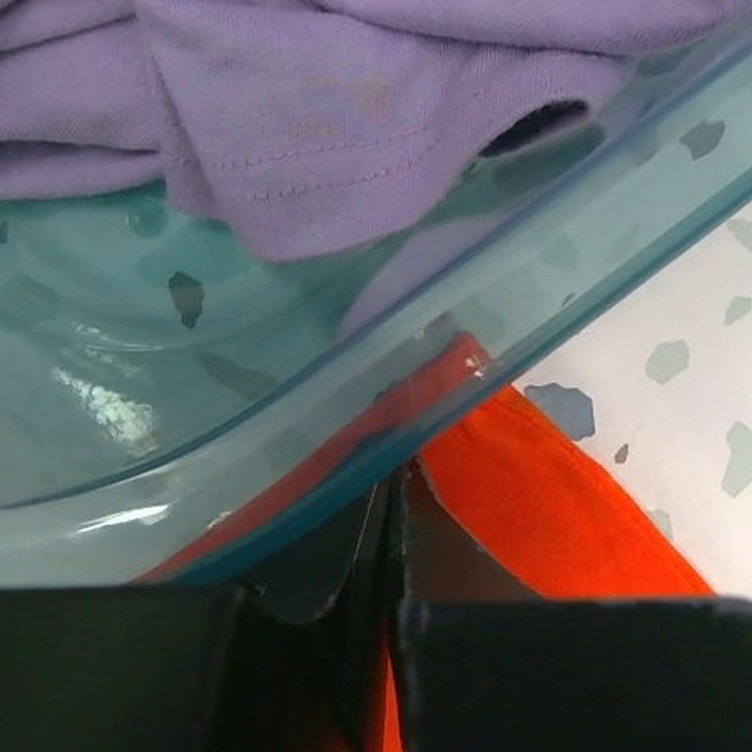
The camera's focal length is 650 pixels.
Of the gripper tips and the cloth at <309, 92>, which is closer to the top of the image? The cloth at <309, 92> is nearer the top of the image than the gripper tips.
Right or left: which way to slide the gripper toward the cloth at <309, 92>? Left, judging by the image.
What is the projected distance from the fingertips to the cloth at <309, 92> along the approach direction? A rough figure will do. Looks like 0.03 meters.
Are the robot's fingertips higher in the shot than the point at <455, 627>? Yes.
